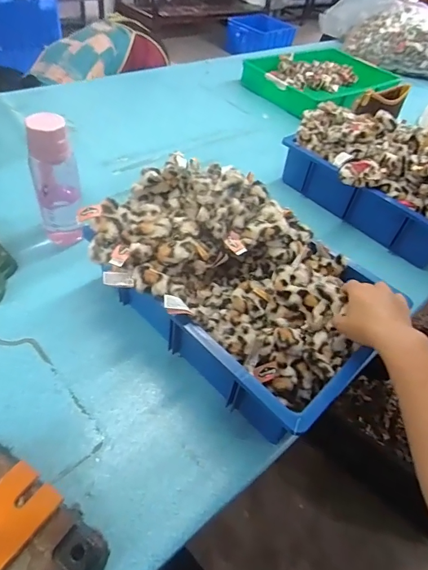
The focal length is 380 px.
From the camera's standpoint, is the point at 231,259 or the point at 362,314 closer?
the point at 362,314

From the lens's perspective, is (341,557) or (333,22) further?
(333,22)

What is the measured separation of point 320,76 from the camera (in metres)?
1.580

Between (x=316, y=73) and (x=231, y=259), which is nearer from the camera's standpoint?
(x=231, y=259)

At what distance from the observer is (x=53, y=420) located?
52.2 cm

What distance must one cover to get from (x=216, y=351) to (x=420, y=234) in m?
0.569

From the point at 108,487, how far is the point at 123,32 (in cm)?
161.1

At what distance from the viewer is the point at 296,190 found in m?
1.007

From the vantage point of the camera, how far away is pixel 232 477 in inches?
19.53

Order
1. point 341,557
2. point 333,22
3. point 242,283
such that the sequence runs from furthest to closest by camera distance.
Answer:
point 333,22, point 341,557, point 242,283

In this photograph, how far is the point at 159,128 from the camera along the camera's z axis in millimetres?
1169

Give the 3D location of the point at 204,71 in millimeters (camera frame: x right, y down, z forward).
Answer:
(-38, -846, 1527)

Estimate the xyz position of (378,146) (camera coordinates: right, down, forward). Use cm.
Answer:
(38.9, -32.8, 90.8)

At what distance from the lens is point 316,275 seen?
0.644m

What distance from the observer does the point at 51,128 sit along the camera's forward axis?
1.976 ft

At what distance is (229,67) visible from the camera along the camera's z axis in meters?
1.559

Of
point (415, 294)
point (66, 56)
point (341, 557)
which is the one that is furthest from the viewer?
point (66, 56)

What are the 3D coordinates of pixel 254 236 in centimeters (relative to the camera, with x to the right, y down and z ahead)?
(6.7, -8.0, 63.7)

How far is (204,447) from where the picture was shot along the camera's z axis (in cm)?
52.2

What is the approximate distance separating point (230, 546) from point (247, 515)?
0.097m

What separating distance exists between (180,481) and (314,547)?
33.19 inches

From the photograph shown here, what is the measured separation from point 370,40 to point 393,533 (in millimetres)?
2023

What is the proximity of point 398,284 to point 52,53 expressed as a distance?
4.535 ft
